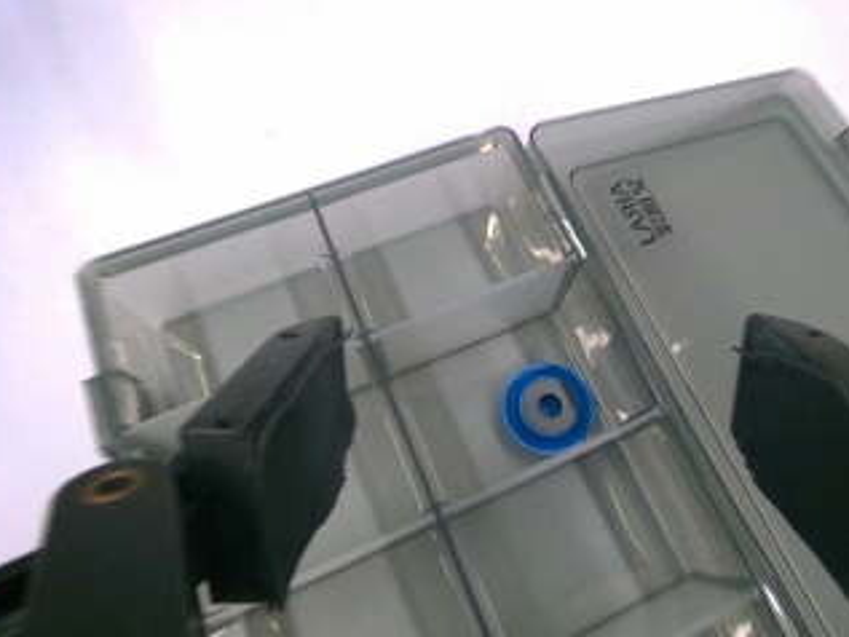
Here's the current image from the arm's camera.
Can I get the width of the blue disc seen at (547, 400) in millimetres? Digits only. 28
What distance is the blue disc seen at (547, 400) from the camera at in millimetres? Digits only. 190
